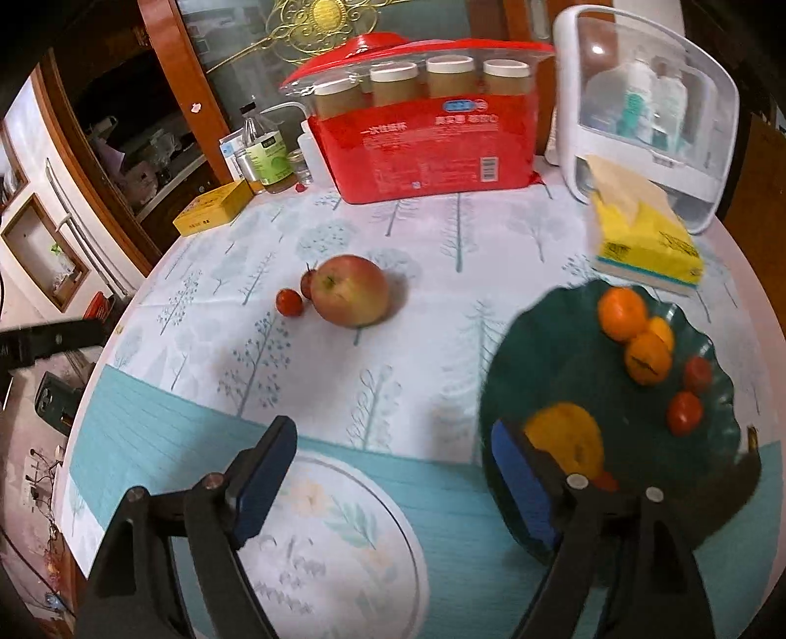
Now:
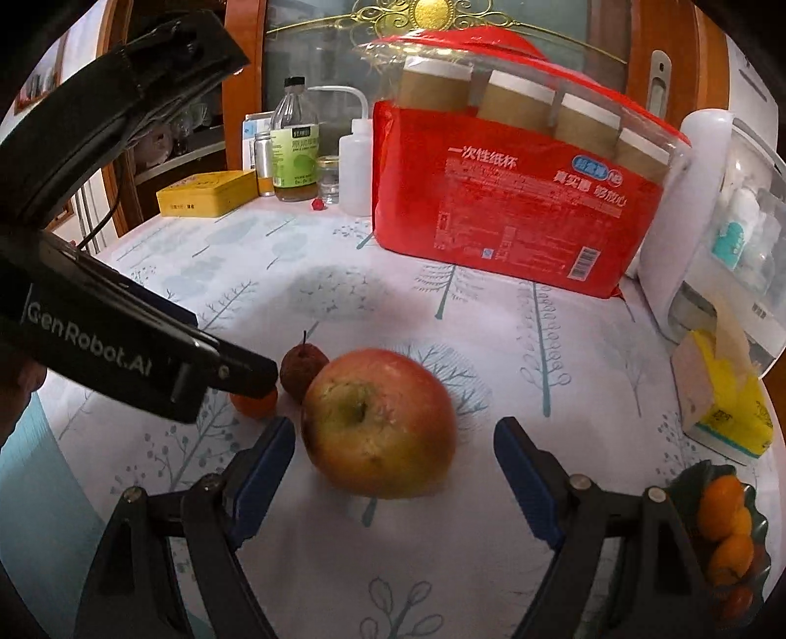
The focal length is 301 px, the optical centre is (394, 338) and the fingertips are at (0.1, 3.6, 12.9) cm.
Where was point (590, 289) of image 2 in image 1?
[506, 185]
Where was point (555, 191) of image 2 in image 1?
[441, 131]
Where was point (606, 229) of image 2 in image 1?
[493, 140]
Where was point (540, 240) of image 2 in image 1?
[448, 164]
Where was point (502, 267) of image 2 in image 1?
[430, 190]
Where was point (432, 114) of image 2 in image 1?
[340, 117]
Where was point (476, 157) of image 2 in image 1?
[379, 131]
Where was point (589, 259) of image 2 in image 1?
[491, 165]
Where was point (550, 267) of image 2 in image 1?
[464, 179]
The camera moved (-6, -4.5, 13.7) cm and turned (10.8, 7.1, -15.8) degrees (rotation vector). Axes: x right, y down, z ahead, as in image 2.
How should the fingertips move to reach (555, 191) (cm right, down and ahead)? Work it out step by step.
Match in image 1: (441, 131)
Lens distortion: too large to triangulate
Depth by eye ≈ 20.2 cm
Right of the camera ≈ 13.4 cm
Down from the camera ≈ -12.2 cm
From the fingertips = (right, down, depth) - fingertips = (13.4, -12.2, 20.2) - (0.1, 3.6, 12.9) = (13.3, -15.8, 7.3) cm
Between the fingers? no
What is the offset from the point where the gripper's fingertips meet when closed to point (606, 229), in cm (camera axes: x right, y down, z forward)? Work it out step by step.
Match in image 1: (493, 140)
Lens distortion: too large to triangulate
Depth by eye ≈ 21.3 cm
Right of the camera ≈ 19.7 cm
Down from the camera ≈ -10.0 cm
From the fingertips = (right, down, depth) - fingertips = (19.7, -10.0, 21.3) - (0.1, 3.6, 12.9) = (19.6, -13.6, 8.4) cm
Between the fingers? no
